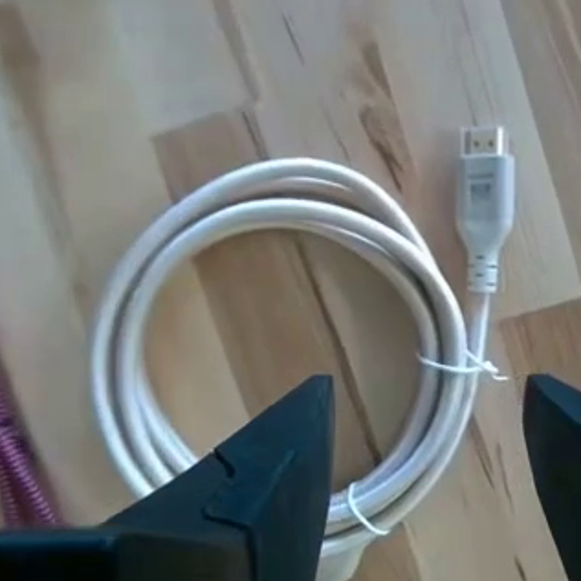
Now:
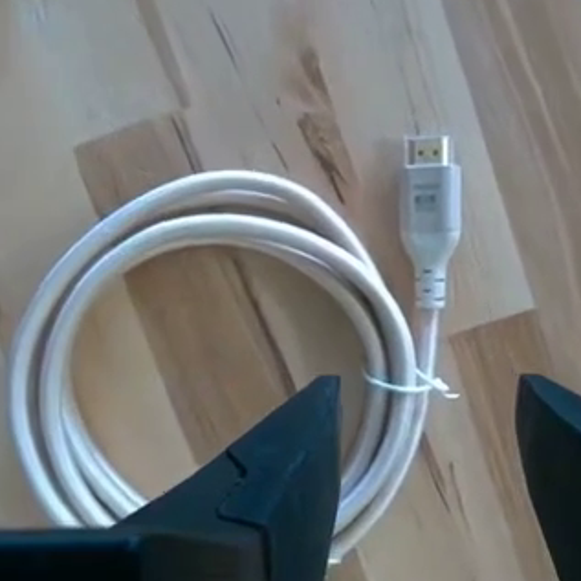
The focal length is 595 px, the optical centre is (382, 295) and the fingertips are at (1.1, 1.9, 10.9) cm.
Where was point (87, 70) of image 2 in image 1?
[166, 66]
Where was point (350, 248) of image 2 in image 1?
[406, 233]
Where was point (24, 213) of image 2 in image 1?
[106, 198]
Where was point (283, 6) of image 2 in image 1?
[347, 4]
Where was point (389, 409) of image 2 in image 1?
[440, 388]
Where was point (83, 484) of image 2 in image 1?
[152, 448]
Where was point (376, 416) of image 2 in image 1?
[428, 395]
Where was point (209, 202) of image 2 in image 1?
[274, 188]
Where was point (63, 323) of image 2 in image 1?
[137, 302]
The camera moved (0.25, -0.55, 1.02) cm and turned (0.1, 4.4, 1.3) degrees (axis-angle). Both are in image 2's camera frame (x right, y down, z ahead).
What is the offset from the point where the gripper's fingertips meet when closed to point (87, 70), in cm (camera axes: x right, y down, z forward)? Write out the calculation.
Match in image 1: (166, 66)
Lens distortion: small, but there's too little parallax to triangulate reliably
Estimated depth ≈ 19.8 cm
Right of the camera ≈ -10.0 cm
Down from the camera ≈ -7.6 cm
From the fingertips = (right, down, depth) − fingertips = (-10.0, -7.6, 19.8) − (1.1, 1.9, 10.9) = (-11.1, -9.5, 8.9) cm
If I closed now, would that point be between the fingertips? no
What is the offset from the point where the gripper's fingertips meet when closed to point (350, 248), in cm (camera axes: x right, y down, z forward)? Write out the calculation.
Match in image 1: (406, 233)
Lens distortion: small
Corrected for the turn = (406, 233) rotated by (-0.1, -4.4, -1.3) degrees = (359, 234)
Disparity in y = 234 − 248 = -14 px
Pixels from centre = 234 − 295 = -61 px
Depth = (focal length × move down − pixels from centre × move ahead) / disparity = (595 × (-0.55) − (-61) × 1.02) / (-14) = (-327.25 − (-62.22)) / (-14) = -265.03 / (-14) = 18.9 cm
Right of the camera = (x − centre x) × depth / focal length = (350 − 382) × 18.9 / 595 = -1.0 cm
Down from the camera = (y − centre y) × depth / focal length = (248 − 295) × 18.9 / 595 = -1.5 cm
From the fingertips = (right, down, depth) − fingertips = (-1.0, -1.5, 18.9) − (1.1, 1.9, 10.9) = (-2.1, -3.4, 8.0) cm
If I closed now, would that point be between the fingertips? no
